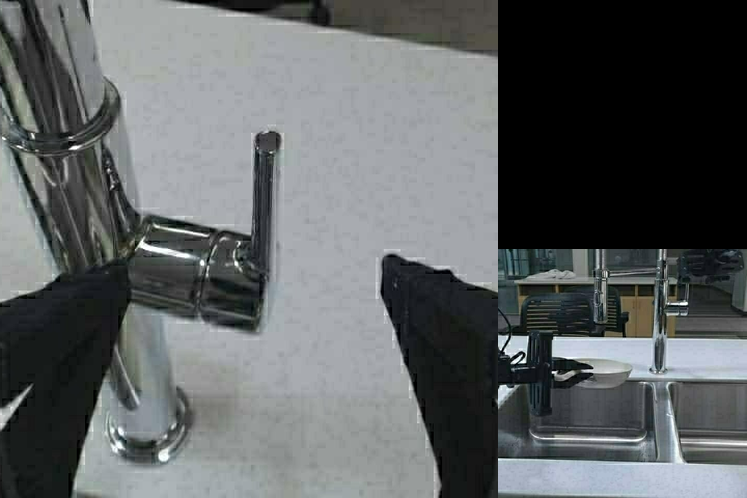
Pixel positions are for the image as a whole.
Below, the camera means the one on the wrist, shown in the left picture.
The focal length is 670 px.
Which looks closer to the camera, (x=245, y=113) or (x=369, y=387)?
(x=369, y=387)

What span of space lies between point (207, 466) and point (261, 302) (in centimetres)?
18.7

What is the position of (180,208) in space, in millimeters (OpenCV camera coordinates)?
(-51, -30, 498)

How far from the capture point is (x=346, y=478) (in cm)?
38.8

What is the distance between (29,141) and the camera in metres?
0.20

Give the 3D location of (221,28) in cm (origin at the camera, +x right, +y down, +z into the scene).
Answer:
(-2.5, -20.4, 61.3)

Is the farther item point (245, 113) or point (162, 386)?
point (245, 113)

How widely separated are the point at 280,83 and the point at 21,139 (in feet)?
1.31

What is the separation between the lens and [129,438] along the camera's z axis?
0.39 m

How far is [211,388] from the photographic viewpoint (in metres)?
0.42

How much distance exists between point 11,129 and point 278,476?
265 mm

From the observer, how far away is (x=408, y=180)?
51.4cm

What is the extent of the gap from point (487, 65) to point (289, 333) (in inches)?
12.78

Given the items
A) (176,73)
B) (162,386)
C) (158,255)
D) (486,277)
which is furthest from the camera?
(176,73)

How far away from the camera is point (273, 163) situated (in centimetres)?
20.4

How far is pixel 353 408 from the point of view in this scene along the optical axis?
412 millimetres

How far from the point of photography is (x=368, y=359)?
0.43 m
